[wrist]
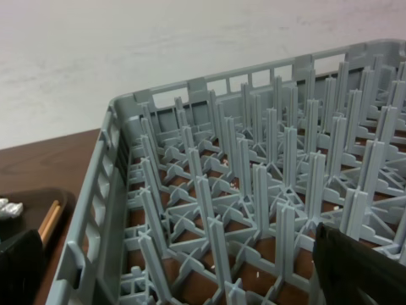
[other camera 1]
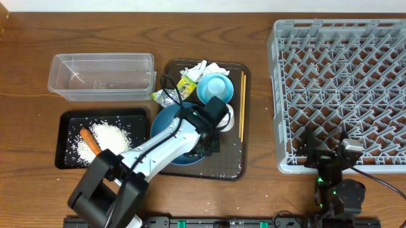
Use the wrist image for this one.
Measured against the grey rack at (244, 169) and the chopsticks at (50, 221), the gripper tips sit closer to the grey rack.
